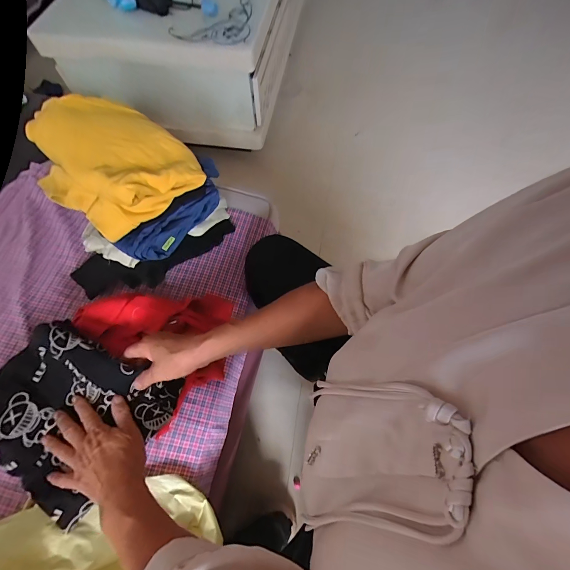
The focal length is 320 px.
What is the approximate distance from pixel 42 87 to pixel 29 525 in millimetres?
2026

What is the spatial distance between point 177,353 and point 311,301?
187 millimetres

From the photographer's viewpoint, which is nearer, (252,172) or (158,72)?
(158,72)

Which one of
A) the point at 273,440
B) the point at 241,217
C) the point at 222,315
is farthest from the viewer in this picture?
the point at 273,440

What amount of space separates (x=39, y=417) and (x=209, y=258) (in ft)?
1.15

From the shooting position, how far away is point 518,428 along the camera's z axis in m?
0.15

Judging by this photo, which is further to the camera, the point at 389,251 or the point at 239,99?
the point at 389,251

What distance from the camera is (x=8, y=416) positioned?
41.0 cm

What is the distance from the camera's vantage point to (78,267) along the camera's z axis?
1.953ft

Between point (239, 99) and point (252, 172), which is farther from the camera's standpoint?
point (252, 172)

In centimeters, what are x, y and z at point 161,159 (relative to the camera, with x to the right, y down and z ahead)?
(-17.9, -18.3, 45.8)

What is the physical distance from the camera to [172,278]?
585 mm

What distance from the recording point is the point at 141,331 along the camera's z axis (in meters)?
0.51

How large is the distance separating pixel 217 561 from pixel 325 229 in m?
1.30

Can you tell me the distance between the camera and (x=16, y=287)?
0.57m

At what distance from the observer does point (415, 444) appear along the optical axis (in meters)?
0.21

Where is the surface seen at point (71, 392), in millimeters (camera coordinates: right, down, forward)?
(-307, 155, 453)

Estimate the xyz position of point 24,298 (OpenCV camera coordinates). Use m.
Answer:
(-0.462, 0.023, 0.560)

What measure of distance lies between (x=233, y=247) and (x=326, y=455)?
0.45 metres

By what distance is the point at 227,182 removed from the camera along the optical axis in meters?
1.41

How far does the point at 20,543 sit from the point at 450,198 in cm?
131.2

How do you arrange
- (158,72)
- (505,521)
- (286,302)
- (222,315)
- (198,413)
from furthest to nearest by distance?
1. (158,72)
2. (222,315)
3. (198,413)
4. (286,302)
5. (505,521)

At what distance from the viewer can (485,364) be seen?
16.8cm
